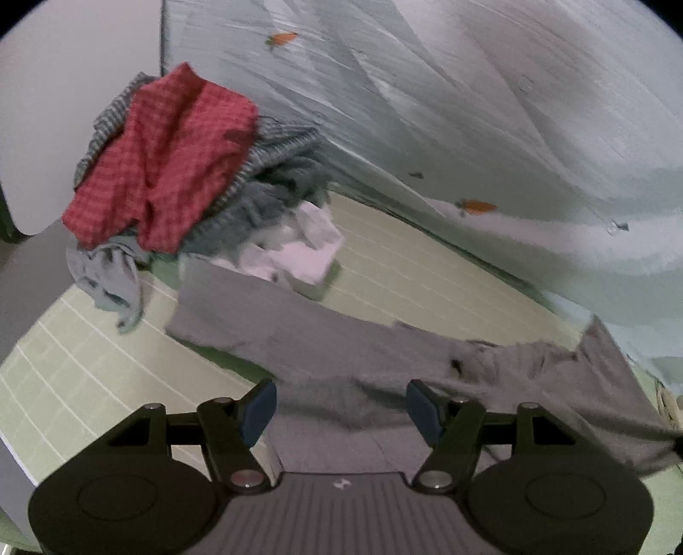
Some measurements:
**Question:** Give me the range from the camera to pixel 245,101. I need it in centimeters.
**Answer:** around 34.7 centimeters

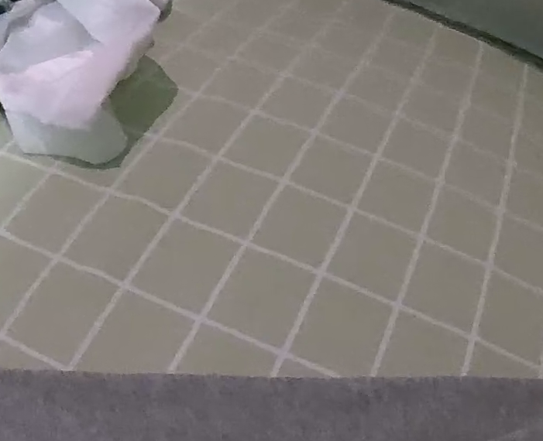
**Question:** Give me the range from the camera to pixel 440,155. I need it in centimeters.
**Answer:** around 33.2 centimeters

